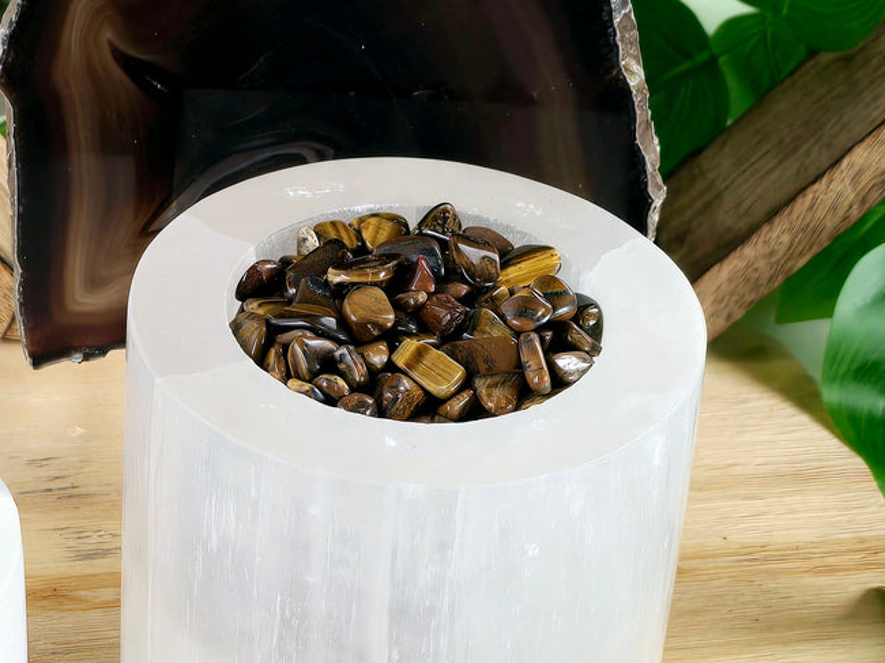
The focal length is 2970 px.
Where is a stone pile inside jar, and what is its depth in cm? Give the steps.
Location: (415, 320)
Opposite edges: (240, 305), (602, 332)
Size in pixels = √((602 - 240)² + (332 - 305)²) = 363 px
True size ≈ 6.3 cm
Distance = focal length · true size / size in pixels = 2970 · 6.3 / 363 = 51.5 cm
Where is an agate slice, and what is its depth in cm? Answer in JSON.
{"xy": [309, 2], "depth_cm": 58.0}
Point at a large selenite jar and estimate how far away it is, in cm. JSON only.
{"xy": [396, 554], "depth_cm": 49.4}
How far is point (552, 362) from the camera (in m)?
0.517
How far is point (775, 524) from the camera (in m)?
0.613
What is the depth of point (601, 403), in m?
0.505
